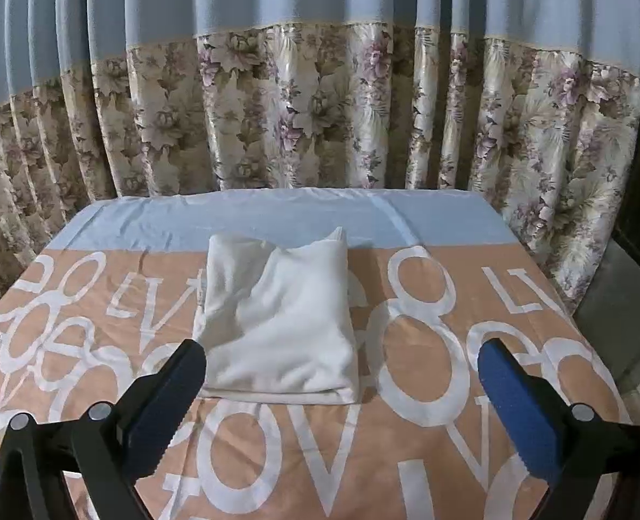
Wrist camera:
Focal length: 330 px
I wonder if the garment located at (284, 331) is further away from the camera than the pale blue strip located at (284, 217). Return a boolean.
False

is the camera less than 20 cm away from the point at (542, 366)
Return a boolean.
False

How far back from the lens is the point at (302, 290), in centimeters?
39.8 cm

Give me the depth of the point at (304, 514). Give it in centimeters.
22.7 cm

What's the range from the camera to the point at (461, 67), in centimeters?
67.5 cm

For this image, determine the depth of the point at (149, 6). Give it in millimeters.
608 mm

